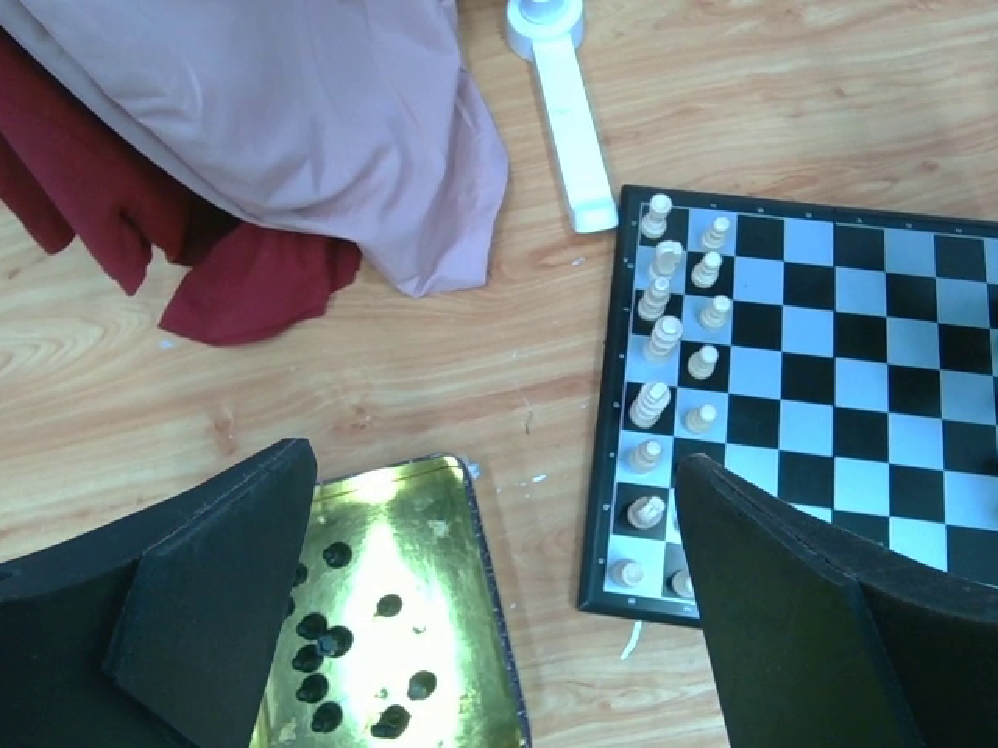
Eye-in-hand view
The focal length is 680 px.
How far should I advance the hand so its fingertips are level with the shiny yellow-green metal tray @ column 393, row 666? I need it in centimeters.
about 4.2 centimeters
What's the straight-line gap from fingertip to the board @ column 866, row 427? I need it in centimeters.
about 34.1 centimeters
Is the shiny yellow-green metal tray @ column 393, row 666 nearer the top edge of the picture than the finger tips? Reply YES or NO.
NO
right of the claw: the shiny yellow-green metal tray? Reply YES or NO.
NO
